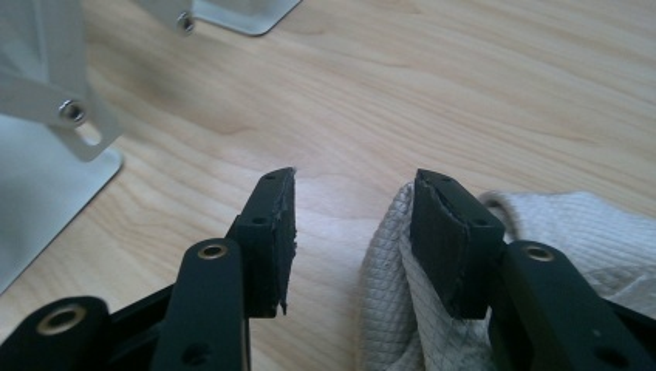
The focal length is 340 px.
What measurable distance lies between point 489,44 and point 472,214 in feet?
0.663

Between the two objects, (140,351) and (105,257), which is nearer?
(140,351)

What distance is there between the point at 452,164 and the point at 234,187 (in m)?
0.111

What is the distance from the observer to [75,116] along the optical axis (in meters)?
0.122

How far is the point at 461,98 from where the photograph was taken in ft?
0.660

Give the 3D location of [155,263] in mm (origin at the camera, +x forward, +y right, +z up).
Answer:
(142, -73, -33)

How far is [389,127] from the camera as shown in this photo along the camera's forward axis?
0.613ft

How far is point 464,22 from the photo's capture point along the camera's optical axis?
0.244 metres

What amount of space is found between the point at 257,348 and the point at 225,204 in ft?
0.214

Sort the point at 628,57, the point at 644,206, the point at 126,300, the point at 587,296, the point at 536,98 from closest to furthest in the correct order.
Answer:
1. the point at 587,296
2. the point at 126,300
3. the point at 644,206
4. the point at 536,98
5. the point at 628,57

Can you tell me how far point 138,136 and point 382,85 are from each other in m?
0.141

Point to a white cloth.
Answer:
(432, 308)

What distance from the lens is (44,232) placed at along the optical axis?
148 mm

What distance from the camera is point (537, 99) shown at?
0.665 ft

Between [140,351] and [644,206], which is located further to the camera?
[644,206]

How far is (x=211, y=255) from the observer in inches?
2.71

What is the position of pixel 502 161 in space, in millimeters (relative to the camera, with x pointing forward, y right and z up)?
(177, 92, 13)

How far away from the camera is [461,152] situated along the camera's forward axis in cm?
17.9
